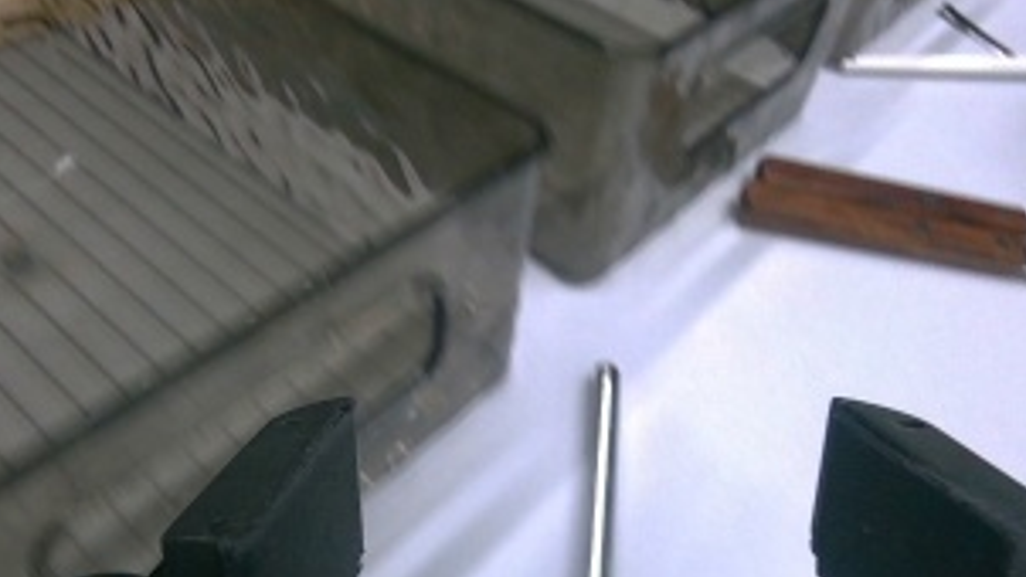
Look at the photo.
> What is the length of the tan handle at its widest or tallest, whichever is longer? A rough figure will do. Write numbers in words.
four inches
> Depth reading at the tan handle? A rough figure will do. Write numbers in words.
ten inches
